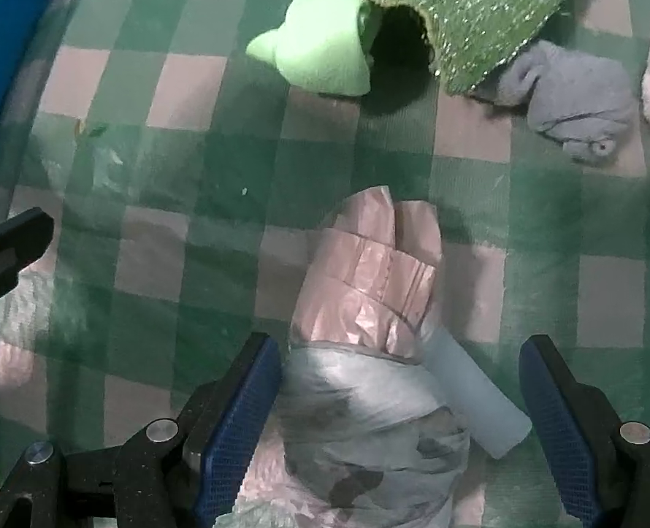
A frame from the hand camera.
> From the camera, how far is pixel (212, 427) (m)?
~0.082 metres.
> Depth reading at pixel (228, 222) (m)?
~0.169 metres.
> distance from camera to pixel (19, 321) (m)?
~0.166 metres.
